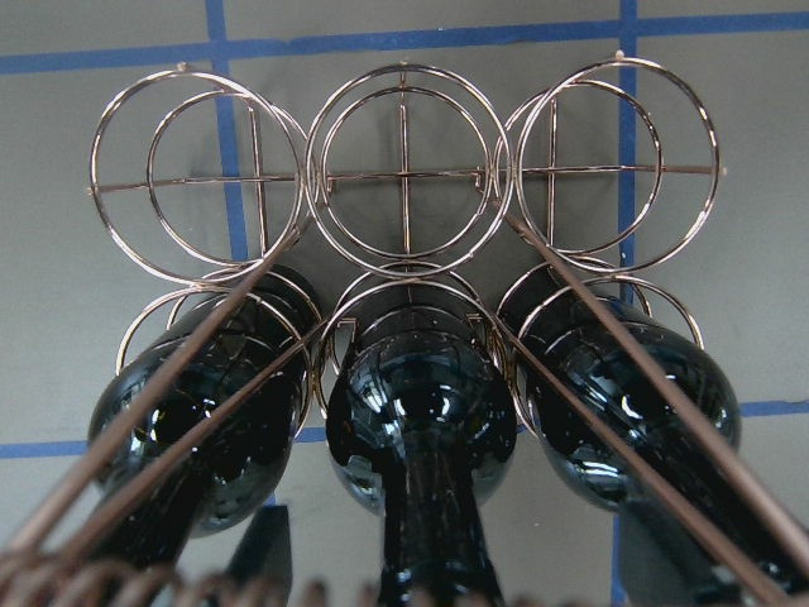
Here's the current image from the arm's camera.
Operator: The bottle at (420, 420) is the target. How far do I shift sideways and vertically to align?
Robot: 0.8 cm left, then 1.7 cm up
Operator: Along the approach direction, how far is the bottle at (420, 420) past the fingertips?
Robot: 3.2 cm
